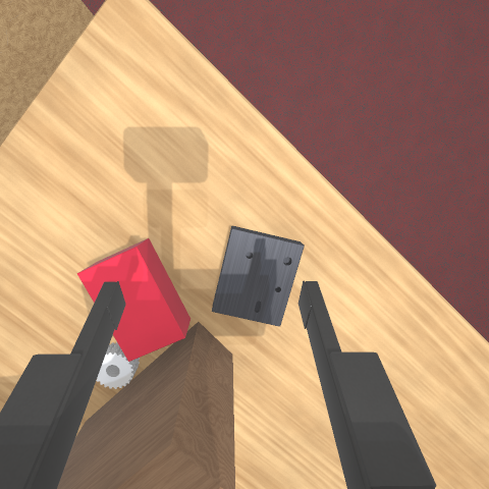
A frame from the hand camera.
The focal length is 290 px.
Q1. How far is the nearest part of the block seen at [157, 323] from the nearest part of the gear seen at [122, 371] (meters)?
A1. about 0.011 m

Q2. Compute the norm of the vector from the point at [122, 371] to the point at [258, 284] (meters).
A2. about 0.136 m

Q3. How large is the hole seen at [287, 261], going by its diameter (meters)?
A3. about 0.007 m

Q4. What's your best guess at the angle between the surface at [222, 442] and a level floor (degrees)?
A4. about 90 deg

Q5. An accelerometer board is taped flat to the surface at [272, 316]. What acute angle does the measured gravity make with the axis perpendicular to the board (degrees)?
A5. about 0 deg

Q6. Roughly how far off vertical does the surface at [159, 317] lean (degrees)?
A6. about 90 deg

